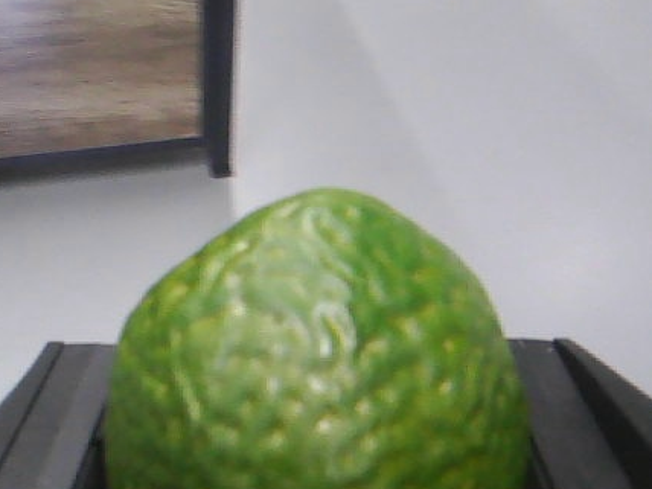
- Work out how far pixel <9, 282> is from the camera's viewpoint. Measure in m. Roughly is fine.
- 1.40 metres
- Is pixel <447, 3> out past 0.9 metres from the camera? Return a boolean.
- true
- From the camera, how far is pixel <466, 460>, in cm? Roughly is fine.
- 9 centimetres
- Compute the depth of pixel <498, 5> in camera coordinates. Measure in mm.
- 2330 millimetres
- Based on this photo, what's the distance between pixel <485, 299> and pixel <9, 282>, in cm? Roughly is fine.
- 143 centimetres
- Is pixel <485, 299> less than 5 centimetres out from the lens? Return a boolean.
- false
